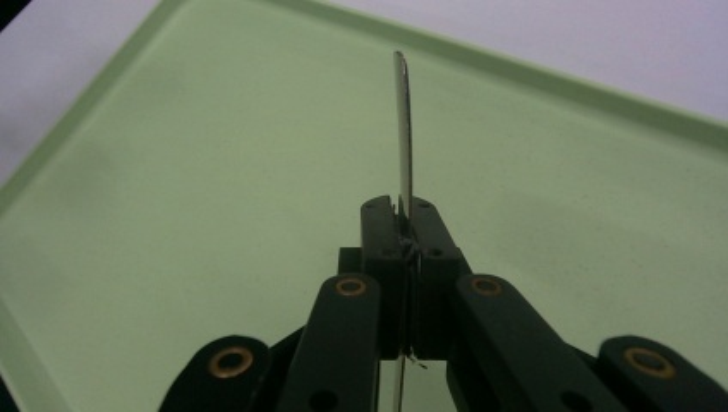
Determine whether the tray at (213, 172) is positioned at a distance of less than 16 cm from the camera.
No.
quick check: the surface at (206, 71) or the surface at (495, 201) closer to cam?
surface at (495, 201)
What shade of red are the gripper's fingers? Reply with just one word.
Black
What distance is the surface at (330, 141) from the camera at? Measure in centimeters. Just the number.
19.9
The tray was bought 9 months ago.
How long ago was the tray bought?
The tray was bought 9 months ago.
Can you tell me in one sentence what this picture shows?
A black robotic gripper holds a thin, shiny metallic object upright over a pale green tray on a light surface.
